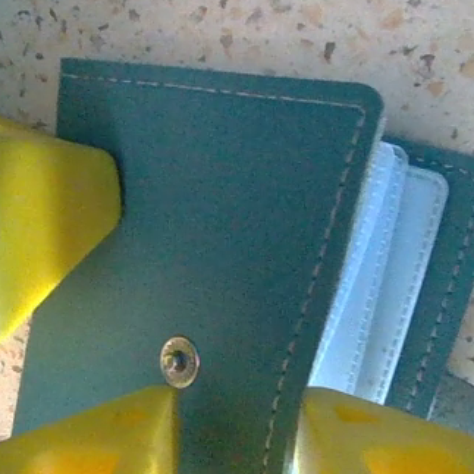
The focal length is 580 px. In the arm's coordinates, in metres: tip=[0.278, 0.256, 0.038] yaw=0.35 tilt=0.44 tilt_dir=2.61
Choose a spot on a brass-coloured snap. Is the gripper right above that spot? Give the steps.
Brass-coloured snap: pixel (179, 360)
Spot straight below the gripper: (241, 402)
Gap right in the picture ≈ -0.012 m
Gap up in the picture ≈ 0.004 m
Picture right, in the arm's axes = (cos(yaw), sin(yaw)) = (cos(0.35), sin(0.35)) = (0.939, 0.343)
Picture up, in the arm's axes = (-sin(yaw), cos(yaw)) = (-0.343, 0.939)
Move = gap right × picture right + gap up × picture up = -0.012 × (0.939, 0.343) + 0.004 × (-0.343, 0.939) = (-0.013, 0.000) m
Target = tip + move = (0.278, 0.256) + (-0.013, 0.000) = (0.265, 0.256) m
Length of the move = √((-0.013)² + 0.000²) = 0.013 m
Lined up (within 0.02 m)? 0.013 < 0.02, so yes
